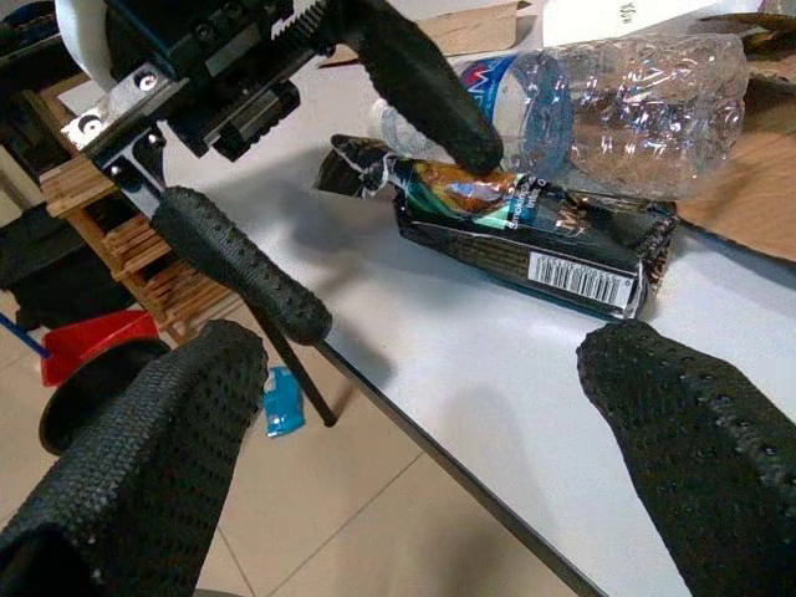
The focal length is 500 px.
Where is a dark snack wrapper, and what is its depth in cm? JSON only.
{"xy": [587, 251], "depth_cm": 15.1}
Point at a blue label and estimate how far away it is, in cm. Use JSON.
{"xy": [481, 77], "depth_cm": 18.0}
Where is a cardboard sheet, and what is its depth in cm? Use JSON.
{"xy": [479, 30], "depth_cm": 33.9}
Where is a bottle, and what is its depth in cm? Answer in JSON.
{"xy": [626, 117], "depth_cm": 15.4}
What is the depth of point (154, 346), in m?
0.968
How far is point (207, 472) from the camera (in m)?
0.074
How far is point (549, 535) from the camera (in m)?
0.115
